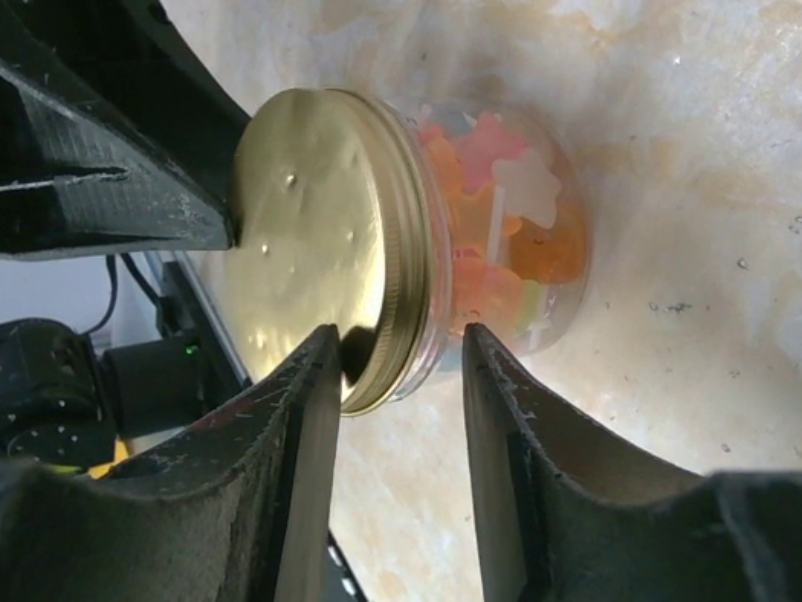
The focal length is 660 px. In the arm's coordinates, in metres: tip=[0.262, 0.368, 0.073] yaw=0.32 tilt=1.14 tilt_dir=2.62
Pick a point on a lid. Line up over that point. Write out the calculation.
Lid: pixel (327, 263)
Where the gripper would land: (403, 337)
Gap right in the image ≈ -0.017 m
Gap up in the image ≈ 0.014 m
Image right, in the arm's axes = (cos(yaw), sin(yaw)) = (cos(0.32), sin(0.32)) = (0.949, 0.315)
Image up, in the arm's axes = (-sin(yaw), cos(yaw)) = (-0.315, 0.949)
Move = gap right · image right + gap up · image up = -0.017 · (0.949, 0.315) + 0.014 · (-0.315, 0.949) = (-0.021, 0.008) m
New position = tip + move = (0.262, 0.368) + (-0.021, 0.008) = (0.241, 0.376) m
Distance to move = √((-0.021)² + 0.008²) = 0.022 m
Lined up before the move (within 0.02 m)? 0.022 ≥ 0.02, so no
